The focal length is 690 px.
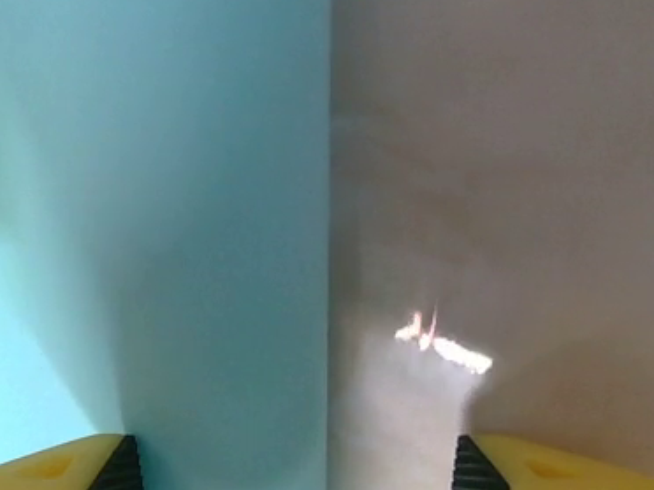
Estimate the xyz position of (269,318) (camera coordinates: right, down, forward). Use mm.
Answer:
(-8, 10, 94)

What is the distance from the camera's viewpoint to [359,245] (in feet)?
0.295

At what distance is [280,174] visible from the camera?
0.086 m

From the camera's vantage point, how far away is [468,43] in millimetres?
76

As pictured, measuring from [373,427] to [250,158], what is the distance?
1.71 inches

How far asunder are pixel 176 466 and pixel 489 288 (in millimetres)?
56

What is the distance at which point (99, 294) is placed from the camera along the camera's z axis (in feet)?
0.328

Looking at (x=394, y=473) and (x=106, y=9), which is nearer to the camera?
(x=106, y=9)

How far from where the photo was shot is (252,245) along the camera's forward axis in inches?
3.55

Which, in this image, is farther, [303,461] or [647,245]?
[303,461]

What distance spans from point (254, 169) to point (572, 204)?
38 millimetres

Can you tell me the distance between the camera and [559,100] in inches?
2.97

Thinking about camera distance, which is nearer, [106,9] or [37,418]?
[106,9]

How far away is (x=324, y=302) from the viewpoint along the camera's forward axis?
9.4cm

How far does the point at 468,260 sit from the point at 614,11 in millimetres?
33

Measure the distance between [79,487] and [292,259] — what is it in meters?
0.036

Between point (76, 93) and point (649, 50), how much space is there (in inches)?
2.67

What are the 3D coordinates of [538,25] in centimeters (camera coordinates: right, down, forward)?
(2.2, -2.3, 7.3)

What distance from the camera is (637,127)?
0.074m

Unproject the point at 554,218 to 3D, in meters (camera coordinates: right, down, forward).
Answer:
(0.026, -0.003, 0.081)

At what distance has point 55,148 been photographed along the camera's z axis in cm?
9.2
